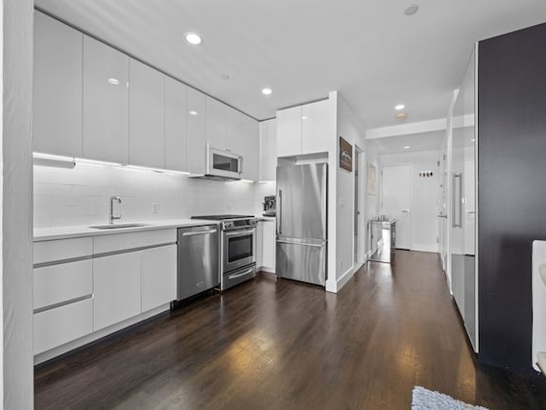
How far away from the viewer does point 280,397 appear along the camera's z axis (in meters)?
1.53

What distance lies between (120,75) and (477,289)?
11.8 feet

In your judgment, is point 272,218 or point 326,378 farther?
point 272,218

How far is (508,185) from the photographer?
1848 millimetres

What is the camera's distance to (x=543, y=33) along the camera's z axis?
5.75ft

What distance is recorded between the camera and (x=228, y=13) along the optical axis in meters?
1.94

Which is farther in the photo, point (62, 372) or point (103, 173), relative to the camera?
point (103, 173)

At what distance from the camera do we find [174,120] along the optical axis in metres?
2.91

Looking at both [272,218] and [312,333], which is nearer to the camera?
[312,333]

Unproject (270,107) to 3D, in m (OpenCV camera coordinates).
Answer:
(-0.05, -1.48, 3.80)

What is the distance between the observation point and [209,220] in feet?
10.6

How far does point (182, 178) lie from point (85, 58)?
5.26 feet

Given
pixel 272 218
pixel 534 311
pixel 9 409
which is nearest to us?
pixel 9 409

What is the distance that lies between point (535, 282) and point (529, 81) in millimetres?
1362

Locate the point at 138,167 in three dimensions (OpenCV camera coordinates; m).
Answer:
(-1.45, -0.40, 2.67)

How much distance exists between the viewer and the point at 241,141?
394cm

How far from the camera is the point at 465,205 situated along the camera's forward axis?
89.3 inches

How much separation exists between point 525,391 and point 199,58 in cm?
365

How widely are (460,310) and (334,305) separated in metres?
1.25

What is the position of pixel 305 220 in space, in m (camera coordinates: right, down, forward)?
(0.46, 0.22, 3.61)

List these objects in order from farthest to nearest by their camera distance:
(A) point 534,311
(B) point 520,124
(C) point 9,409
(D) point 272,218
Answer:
1. (D) point 272,218
2. (B) point 520,124
3. (A) point 534,311
4. (C) point 9,409

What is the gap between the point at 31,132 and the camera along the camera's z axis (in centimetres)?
79

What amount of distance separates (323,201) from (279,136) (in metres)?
1.21
